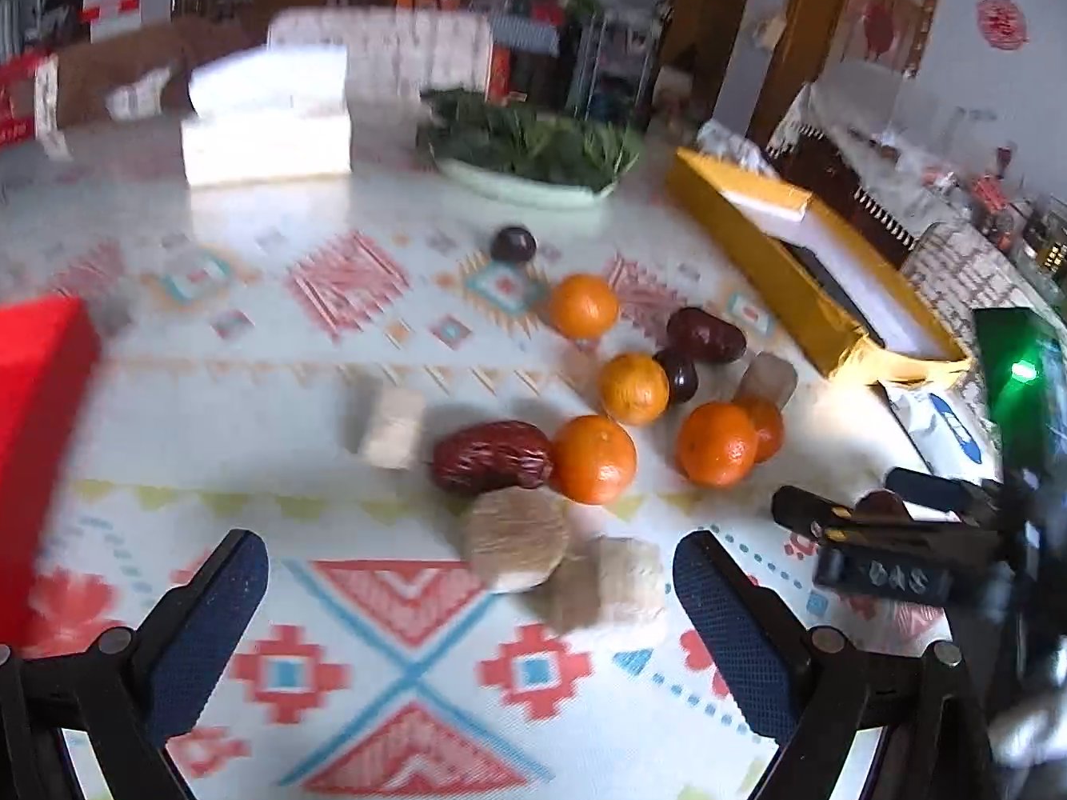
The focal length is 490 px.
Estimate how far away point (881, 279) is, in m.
0.39
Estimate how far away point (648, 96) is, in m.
3.16
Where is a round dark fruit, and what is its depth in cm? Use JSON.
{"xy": [514, 243], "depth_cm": 28.5}
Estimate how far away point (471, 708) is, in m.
0.13
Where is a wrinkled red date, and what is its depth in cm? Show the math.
Position in the image: (488, 457)
Opposite edges: (432, 464), (550, 450)
Size in the image = sqrt((550 - 432)**2 + (464 - 450)**2) = 119 px
Physical size ~ 4.2 cm
Distance from the camera = focal length * physical size / size in the image = 490 * 4.2 / 119 = 17.3 cm
